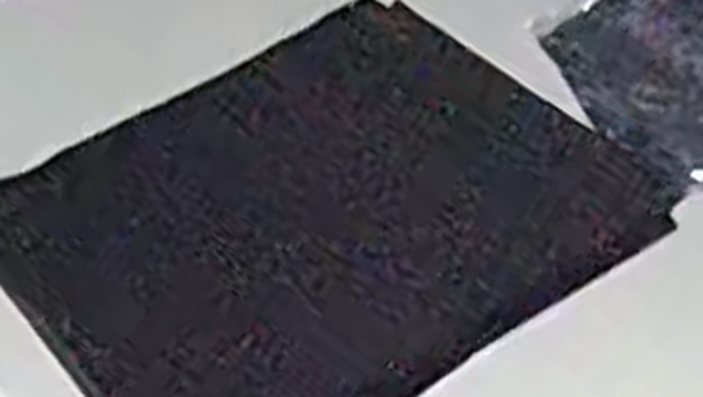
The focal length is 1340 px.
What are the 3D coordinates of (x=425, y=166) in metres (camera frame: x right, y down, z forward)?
(0.035, -0.015, 0.634)

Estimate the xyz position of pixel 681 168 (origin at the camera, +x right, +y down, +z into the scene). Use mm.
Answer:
(155, -14, 629)

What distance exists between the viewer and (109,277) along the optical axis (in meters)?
0.58

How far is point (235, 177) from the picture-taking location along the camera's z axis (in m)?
0.62

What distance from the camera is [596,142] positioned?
0.65m

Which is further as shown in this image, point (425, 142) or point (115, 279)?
point (425, 142)

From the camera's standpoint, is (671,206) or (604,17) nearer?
(671,206)

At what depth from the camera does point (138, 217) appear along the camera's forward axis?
0.61m

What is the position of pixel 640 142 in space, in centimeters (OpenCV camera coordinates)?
(13.8, -2.7, 64.3)

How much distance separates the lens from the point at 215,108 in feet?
2.12

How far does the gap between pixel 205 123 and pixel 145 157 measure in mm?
34

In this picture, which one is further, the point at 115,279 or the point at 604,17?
the point at 604,17

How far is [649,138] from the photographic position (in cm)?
64.4

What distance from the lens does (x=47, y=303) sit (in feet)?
1.85

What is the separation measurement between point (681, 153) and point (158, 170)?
0.25 m

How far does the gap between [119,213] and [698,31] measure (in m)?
0.30

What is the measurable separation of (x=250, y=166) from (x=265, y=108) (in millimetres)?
37

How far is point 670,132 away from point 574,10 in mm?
101

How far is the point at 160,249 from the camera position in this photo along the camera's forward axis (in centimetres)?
58.7

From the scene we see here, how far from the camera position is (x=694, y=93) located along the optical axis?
2.142 ft
